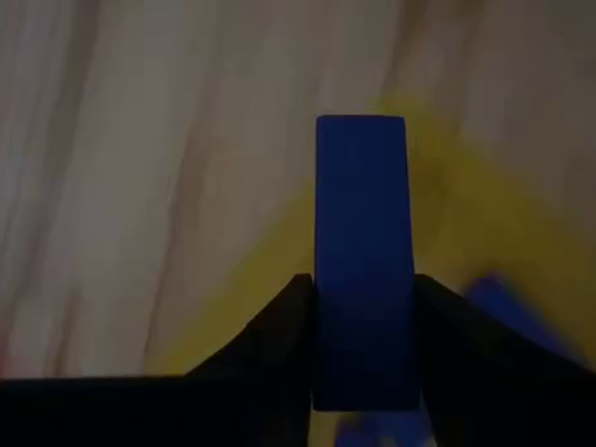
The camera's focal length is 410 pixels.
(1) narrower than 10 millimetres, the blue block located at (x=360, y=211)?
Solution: No
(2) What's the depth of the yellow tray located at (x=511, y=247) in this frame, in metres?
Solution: The distance from the camera to the yellow tray located at (x=511, y=247) is 0.232 metres.
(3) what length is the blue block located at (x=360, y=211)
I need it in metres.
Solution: The estimated length of the blue block located at (x=360, y=211) is 0.075 metres.
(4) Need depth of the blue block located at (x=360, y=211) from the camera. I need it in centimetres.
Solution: The estimated depth of the blue block located at (x=360, y=211) from the camera is 10.3 centimetres.
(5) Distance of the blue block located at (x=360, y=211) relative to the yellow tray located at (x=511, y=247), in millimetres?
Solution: The yellow tray located at (x=511, y=247) and the blue block located at (x=360, y=211) sit about 163 millimetres from each other.
